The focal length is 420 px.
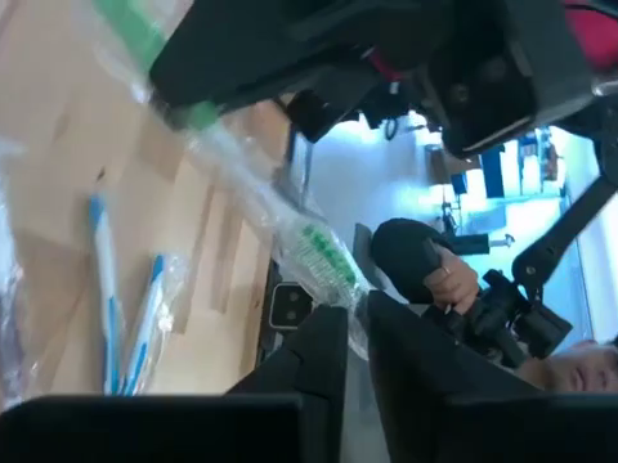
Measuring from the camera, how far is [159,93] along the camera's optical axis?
4.31 inches

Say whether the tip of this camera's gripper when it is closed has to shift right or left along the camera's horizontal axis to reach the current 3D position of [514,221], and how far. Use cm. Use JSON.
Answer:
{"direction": "right", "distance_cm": 208.0}

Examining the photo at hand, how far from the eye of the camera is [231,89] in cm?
11.7

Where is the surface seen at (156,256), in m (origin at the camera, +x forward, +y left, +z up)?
(0.286, 0.104, -0.017)

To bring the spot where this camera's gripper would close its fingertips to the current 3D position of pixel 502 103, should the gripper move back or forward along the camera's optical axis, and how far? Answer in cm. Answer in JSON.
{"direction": "forward", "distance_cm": 3.9}

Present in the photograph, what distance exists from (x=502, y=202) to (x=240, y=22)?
464.7 cm

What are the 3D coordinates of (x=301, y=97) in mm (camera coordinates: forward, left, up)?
(216, 4, 69)

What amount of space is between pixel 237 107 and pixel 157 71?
0.03 metres

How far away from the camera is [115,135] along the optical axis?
10.52 inches

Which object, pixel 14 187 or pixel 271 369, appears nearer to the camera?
pixel 271 369

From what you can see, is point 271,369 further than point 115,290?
No

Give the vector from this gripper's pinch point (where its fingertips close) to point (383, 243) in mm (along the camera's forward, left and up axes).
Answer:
(767, -143, -6)

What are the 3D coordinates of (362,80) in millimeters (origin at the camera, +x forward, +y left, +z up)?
(153, -20, 56)

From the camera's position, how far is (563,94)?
5.26 inches

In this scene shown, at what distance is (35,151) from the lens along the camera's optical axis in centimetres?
22.1

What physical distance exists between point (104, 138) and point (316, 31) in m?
0.19

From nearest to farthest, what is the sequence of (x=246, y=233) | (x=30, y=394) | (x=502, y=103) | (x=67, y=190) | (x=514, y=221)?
1. (x=502, y=103)
2. (x=30, y=394)
3. (x=67, y=190)
4. (x=246, y=233)
5. (x=514, y=221)

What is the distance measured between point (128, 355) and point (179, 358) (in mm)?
51

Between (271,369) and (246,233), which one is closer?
(271,369)

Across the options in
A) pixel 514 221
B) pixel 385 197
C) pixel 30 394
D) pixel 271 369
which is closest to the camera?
pixel 271 369

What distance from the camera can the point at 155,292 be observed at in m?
0.27

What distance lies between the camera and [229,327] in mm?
354

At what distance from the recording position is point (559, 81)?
13.3 cm

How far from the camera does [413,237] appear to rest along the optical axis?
32.40 inches

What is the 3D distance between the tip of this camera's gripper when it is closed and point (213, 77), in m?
0.07

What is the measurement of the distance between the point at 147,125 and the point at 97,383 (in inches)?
6.68

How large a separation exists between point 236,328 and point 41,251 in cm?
17.7
